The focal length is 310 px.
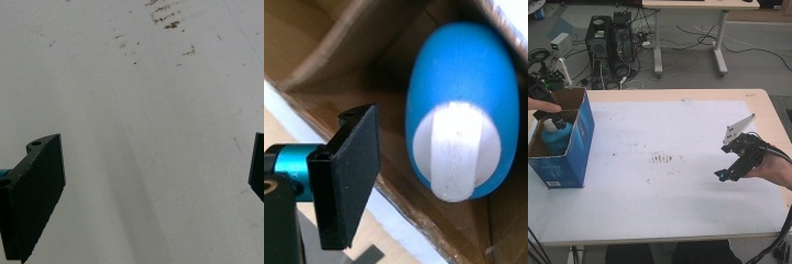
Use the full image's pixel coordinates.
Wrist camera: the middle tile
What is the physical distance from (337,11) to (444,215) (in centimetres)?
22.2

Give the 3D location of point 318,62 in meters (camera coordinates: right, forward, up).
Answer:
(-0.034, 0.142, 0.031)

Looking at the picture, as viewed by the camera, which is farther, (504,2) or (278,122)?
(278,122)

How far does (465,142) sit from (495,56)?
0.05 m

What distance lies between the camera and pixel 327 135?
151 mm

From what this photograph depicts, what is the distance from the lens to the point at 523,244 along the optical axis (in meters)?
0.17

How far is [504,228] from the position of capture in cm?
19.7

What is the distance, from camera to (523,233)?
0.18 m

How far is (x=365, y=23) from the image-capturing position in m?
0.16

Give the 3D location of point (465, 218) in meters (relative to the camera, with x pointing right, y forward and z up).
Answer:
(0.044, 0.191, -0.055)

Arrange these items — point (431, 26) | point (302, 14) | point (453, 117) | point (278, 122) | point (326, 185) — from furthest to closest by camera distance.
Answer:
point (278, 122), point (431, 26), point (302, 14), point (453, 117), point (326, 185)

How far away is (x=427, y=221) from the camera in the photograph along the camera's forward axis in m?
0.16

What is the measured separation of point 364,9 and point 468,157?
81mm

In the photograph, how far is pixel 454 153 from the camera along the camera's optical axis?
110 mm

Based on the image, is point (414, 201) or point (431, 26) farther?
point (431, 26)

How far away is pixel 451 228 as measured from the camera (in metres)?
0.17

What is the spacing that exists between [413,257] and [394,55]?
237 millimetres
